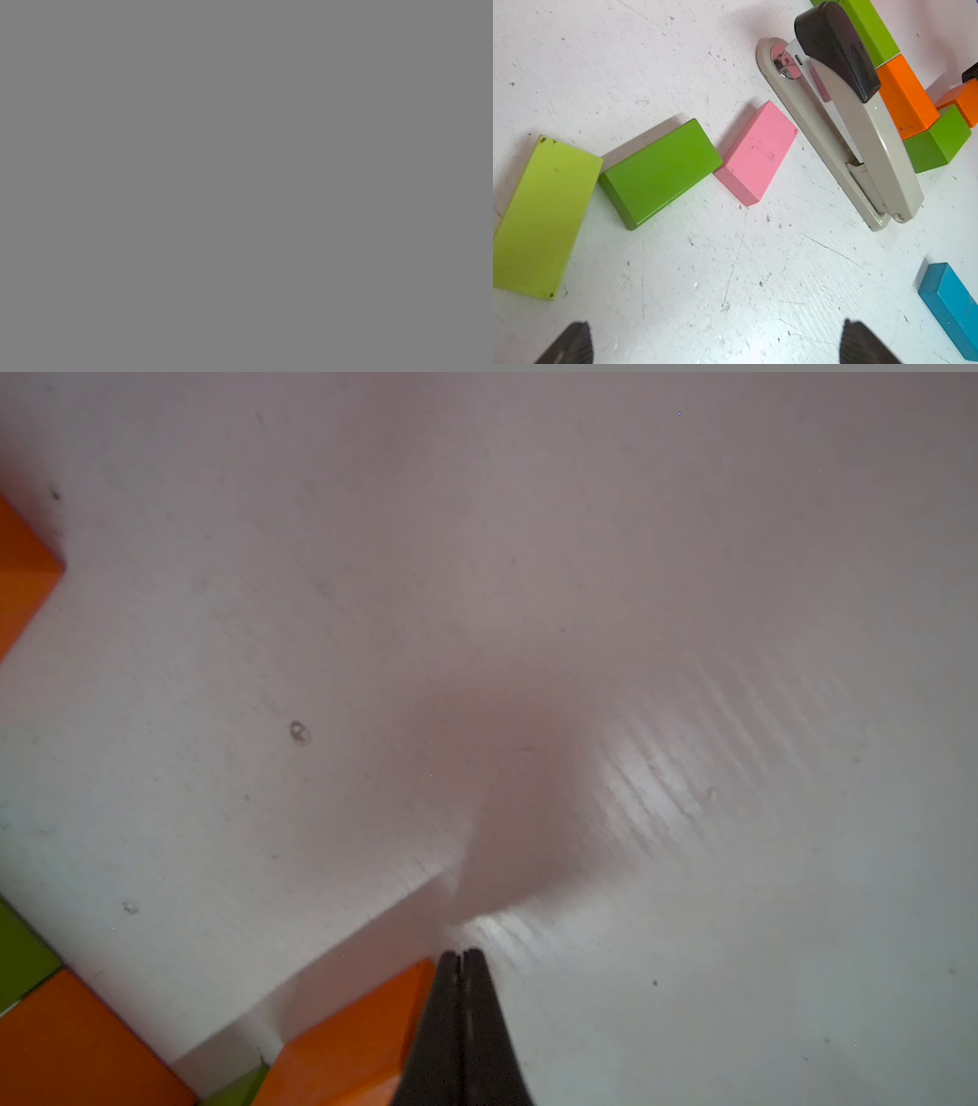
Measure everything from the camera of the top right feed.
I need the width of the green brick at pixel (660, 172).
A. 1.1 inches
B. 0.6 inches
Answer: A
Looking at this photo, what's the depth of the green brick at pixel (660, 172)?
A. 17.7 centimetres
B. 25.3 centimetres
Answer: A
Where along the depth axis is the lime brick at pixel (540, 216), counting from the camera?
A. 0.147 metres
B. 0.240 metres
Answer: A
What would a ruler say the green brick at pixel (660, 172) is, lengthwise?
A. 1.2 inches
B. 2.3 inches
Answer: B
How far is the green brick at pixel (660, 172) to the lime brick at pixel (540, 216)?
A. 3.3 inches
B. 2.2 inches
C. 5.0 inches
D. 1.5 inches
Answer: B
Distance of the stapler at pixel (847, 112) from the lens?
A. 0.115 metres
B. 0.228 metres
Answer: B
